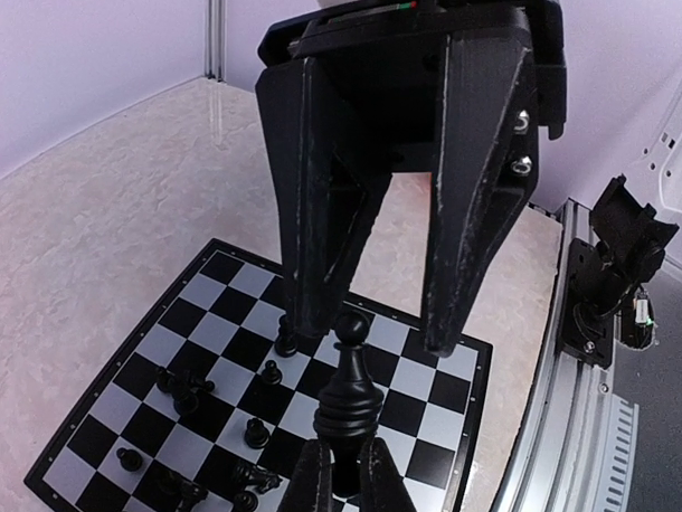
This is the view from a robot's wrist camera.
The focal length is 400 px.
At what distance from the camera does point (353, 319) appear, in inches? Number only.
3.6
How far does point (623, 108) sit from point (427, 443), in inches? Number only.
20.6
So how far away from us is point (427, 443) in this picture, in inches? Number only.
10.2
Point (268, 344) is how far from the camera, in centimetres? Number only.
30.2
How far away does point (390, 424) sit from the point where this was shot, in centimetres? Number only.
26.8
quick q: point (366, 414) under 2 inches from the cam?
no
